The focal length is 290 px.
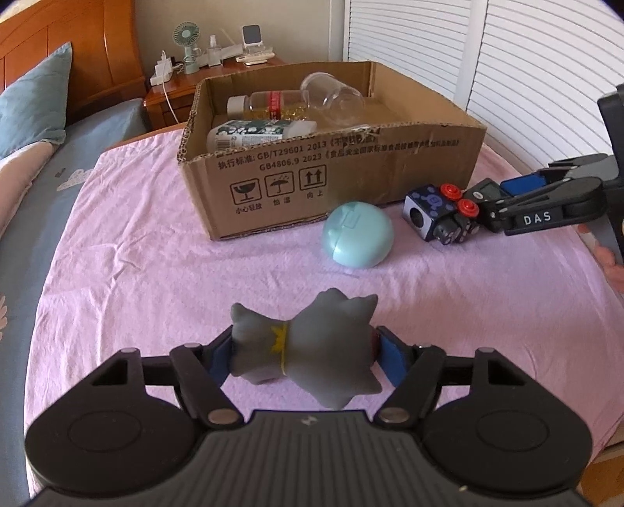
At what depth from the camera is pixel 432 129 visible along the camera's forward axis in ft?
0.627

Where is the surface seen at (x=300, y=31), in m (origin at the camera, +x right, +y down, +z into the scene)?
(-0.039, -0.991, 0.964)

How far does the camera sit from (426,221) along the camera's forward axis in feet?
0.686

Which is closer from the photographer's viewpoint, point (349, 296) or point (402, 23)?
point (349, 296)

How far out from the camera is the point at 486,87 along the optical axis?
456 millimetres

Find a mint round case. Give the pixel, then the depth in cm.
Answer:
(357, 233), 19.8 cm

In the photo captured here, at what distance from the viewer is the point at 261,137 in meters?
0.203

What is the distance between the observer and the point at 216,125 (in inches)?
13.08

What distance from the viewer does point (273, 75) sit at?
338 mm

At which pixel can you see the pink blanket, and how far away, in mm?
(136, 273), 206 mm

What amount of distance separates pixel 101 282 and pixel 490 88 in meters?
0.724

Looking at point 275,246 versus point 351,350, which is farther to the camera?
point 275,246

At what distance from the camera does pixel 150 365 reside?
83 millimetres

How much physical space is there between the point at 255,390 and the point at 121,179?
301 mm

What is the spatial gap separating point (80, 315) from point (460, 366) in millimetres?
256

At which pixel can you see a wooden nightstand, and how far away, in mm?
[185,80], 761 mm

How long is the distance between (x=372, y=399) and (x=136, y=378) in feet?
0.390

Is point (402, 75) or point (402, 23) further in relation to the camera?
point (402, 23)

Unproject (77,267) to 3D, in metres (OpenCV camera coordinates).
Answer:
(-0.219, 0.006, 0.211)

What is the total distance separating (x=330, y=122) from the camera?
302 mm

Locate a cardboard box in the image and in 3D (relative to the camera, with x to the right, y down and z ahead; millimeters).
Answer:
(332,175), at (17, -63, 205)
